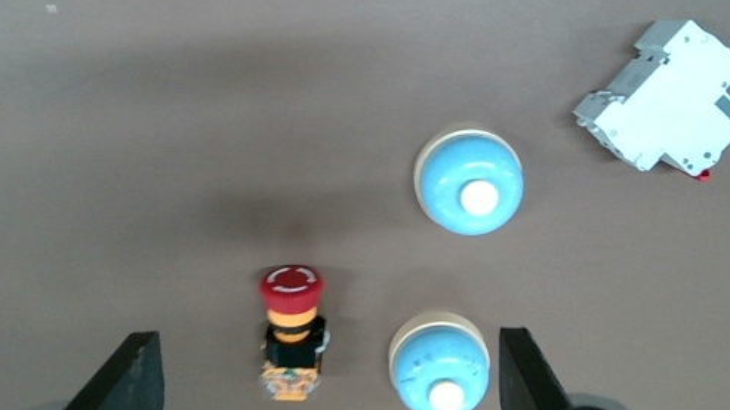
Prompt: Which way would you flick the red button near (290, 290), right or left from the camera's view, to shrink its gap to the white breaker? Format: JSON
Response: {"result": "right"}

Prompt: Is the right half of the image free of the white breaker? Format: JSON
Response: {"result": "no"}

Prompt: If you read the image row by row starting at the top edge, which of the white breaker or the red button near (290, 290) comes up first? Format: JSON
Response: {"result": "the white breaker"}

